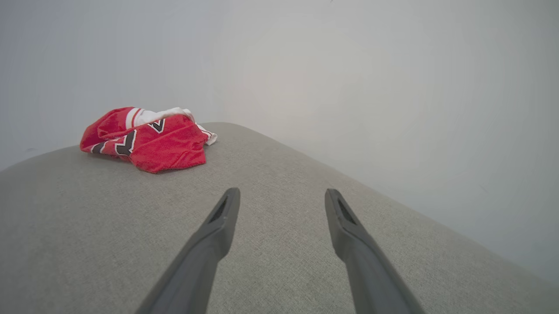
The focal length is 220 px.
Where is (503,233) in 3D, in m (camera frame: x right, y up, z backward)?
(0.491, -0.167, -0.440)

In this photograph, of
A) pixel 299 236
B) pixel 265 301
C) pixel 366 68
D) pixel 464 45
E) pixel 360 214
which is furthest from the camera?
pixel 366 68

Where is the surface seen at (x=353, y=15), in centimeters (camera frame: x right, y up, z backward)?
(18.7, 35.1, -52.1)

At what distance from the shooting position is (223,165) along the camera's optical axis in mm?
382

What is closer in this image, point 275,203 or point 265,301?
point 265,301

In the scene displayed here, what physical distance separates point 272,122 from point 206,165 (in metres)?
0.441

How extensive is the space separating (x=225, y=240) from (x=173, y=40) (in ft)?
3.262

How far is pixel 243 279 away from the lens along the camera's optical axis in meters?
0.204

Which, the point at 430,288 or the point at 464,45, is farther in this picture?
the point at 464,45

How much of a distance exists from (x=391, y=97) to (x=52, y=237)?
2.129 ft

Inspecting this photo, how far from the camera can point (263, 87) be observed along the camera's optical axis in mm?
764

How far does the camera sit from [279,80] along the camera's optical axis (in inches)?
28.22

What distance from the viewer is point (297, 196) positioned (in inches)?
13.09

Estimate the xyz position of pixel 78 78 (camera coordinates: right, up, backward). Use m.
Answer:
(-0.708, 0.279, -0.731)

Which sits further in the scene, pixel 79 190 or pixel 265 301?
pixel 79 190

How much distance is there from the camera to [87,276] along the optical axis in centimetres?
19.8

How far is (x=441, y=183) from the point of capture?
496 millimetres

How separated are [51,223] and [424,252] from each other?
1.525 feet

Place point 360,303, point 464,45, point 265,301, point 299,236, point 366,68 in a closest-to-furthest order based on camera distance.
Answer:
point 360,303, point 265,301, point 299,236, point 464,45, point 366,68

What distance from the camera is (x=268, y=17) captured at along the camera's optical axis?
682mm

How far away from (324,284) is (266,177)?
7.67 inches

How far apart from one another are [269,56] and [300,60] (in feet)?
0.420

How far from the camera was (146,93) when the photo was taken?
2.952 ft
